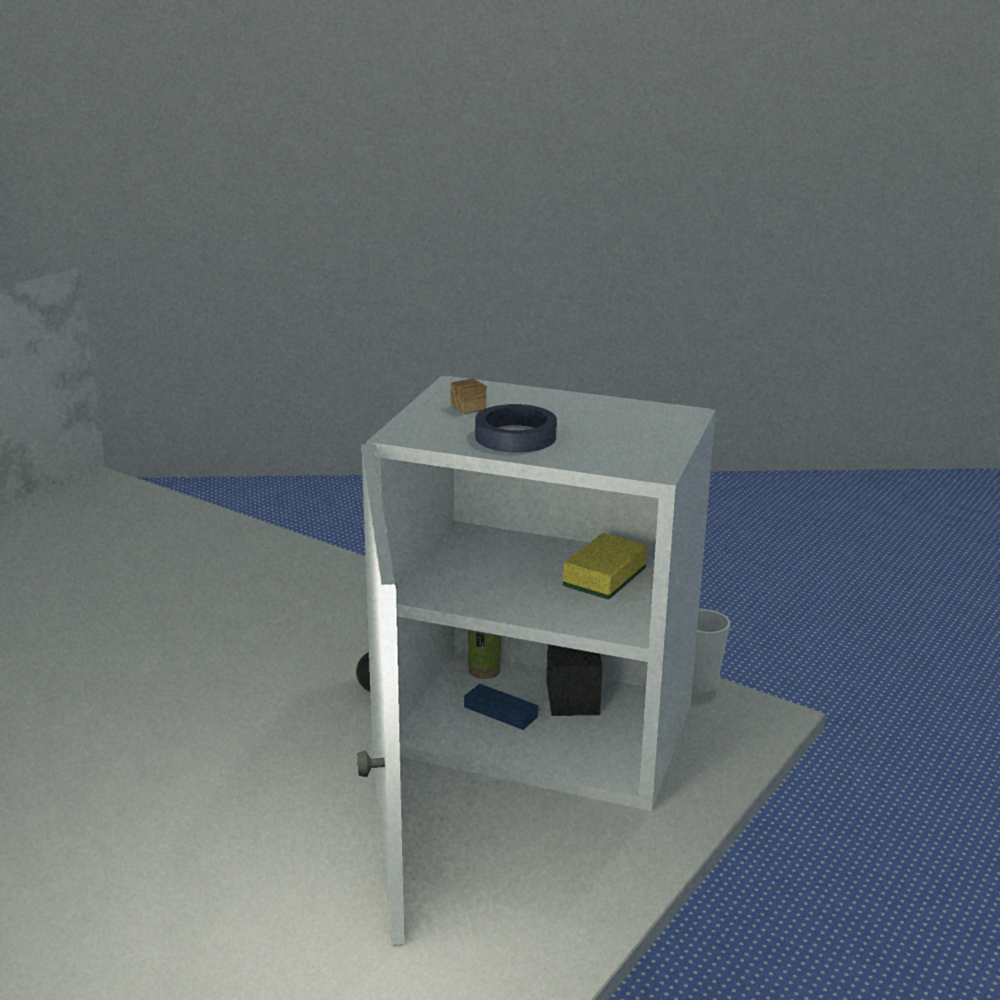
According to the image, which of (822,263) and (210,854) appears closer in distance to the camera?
(210,854)

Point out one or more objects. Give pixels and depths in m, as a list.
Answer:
- block (468, 396): 1.673 m
- cup (709, 649): 1.886 m

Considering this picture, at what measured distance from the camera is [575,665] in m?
1.803

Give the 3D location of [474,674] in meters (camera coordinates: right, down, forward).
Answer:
(-0.037, 0.253, 1.921)

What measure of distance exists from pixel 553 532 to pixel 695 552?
0.742 feet

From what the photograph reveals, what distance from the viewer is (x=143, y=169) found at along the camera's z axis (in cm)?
386.4

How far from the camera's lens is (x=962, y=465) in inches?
173.28

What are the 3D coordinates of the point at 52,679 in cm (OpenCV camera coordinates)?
(-65.5, 26.3, 193.9)

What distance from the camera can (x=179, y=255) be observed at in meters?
3.976

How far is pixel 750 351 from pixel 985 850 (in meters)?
1.945

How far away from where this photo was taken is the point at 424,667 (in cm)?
186.5

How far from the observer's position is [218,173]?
12.729 feet

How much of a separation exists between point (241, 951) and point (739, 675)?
1.985 m

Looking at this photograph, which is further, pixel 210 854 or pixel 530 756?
pixel 530 756

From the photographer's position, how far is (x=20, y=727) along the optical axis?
5.997 feet

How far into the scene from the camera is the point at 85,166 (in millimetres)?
3852

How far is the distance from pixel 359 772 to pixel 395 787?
4.1 cm

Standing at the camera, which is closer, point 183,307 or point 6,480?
point 6,480
